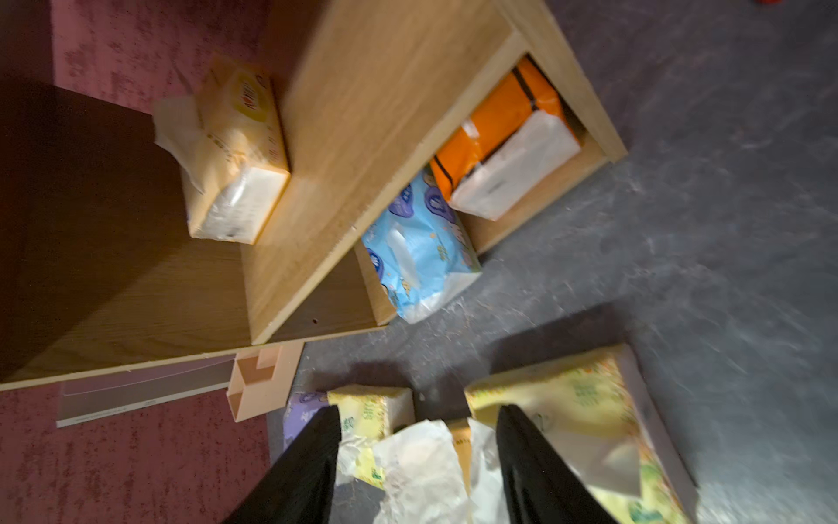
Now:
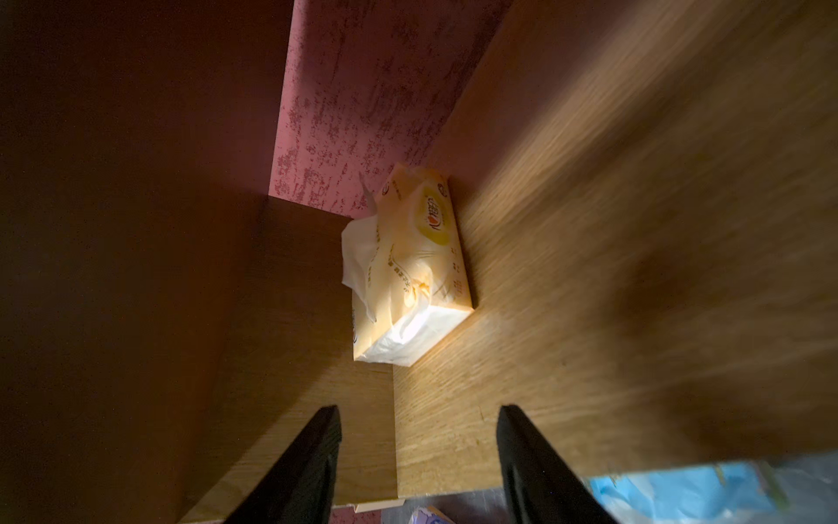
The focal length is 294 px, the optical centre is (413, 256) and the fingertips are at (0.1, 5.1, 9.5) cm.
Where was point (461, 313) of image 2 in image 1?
[279, 176]
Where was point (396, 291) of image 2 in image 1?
[218, 162]
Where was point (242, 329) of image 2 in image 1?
[47, 222]
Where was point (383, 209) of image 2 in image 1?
[203, 96]
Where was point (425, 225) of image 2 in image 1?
[239, 102]
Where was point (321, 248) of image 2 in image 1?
[143, 150]
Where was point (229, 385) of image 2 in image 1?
[42, 271]
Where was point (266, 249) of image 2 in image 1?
[65, 144]
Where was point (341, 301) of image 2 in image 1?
[175, 200]
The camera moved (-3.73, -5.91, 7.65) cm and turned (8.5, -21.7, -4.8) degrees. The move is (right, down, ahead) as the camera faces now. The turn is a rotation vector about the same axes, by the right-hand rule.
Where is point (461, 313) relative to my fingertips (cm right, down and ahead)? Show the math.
Same point in image 1: (279, 176)
Lens distortion: small, but non-square pixels can throw off triangulation
Estimated depth: about 18.3 cm
Right of the camera: about 3.0 cm
Down from the camera: about 3.3 cm
Offset = (right, down, depth) - fingertips = (3.0, 3.3, 18.3) - (0.1, 5.1, 9.5) = (2.9, -1.8, 8.8) cm
Between the fingers? no
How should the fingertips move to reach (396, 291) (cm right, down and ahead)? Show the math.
Same point in image 1: (218, 162)
Lens distortion: small, but non-square pixels can throw off triangulation
Estimated depth: about 18.7 cm
Right of the camera = (x - centre x) * depth / focal length = (396 - 413) * 18.7 / 294 = -1.1 cm
Down from the camera = (y - centre y) * depth / focal length = (291 - 256) * 18.7 / 294 = 2.2 cm
Offset = (right, down, depth) - fingertips = (-1.1, 2.2, 18.7) - (0.1, 5.1, 9.5) = (-1.2, -2.9, 9.2) cm
Between the fingers? no
